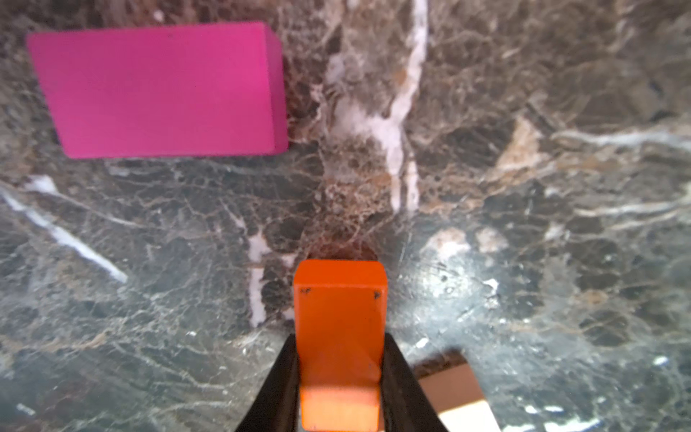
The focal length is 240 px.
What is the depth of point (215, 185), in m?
0.083
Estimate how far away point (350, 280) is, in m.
0.075
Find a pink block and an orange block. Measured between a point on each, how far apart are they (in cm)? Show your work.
Pink block: at (181, 90), depth ≈ 6.0 cm
Orange block: at (339, 290), depth ≈ 7.4 cm
Offset across the image ≈ 6.4 cm
Depth offset = 7.4 − 6.0 = 1.4 cm
Straight-line distance = √(offset across the image² + depth offset²) = √(6.4² + 1.4²) = 6.6 cm
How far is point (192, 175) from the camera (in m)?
0.082
